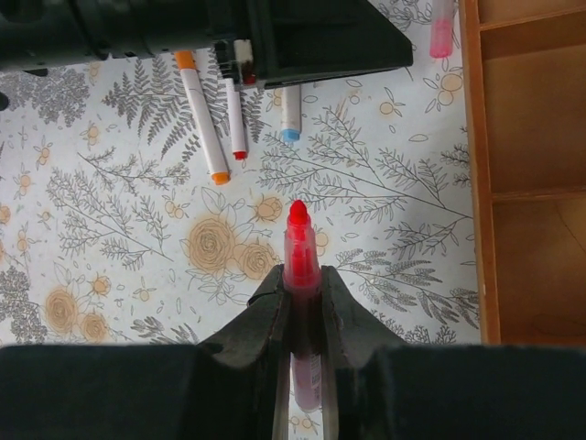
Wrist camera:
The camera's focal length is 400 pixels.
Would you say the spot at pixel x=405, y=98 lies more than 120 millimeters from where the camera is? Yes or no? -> Yes
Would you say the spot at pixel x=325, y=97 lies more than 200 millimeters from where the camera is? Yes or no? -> Yes
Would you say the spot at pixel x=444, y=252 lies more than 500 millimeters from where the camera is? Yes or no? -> No
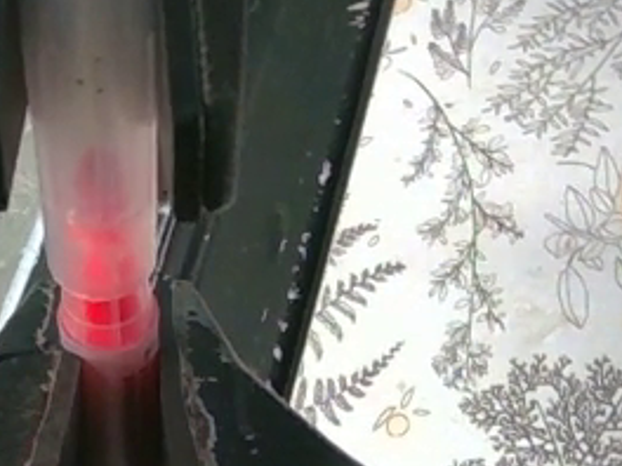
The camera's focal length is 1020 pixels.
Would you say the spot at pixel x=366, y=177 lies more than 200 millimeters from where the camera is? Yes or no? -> Yes
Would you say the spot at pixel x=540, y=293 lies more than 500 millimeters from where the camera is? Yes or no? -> No
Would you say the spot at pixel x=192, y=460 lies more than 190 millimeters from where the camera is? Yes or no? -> No
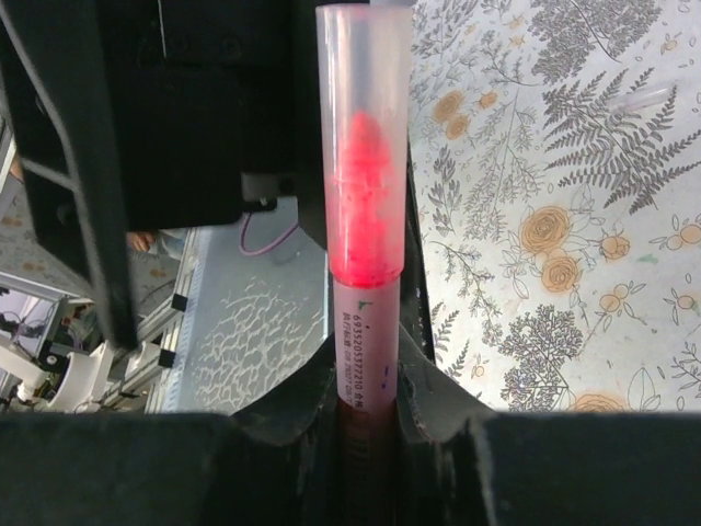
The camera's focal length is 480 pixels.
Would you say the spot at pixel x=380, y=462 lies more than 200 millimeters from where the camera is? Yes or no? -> No
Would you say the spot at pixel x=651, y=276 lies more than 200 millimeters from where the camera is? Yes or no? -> Yes
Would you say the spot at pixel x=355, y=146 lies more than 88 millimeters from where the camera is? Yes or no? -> No
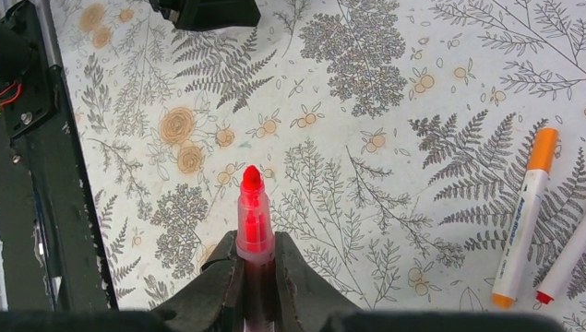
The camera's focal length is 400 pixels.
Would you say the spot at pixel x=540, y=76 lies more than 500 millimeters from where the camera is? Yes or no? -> No
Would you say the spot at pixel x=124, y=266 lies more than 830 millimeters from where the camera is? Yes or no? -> No
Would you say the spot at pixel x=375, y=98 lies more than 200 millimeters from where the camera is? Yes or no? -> Yes
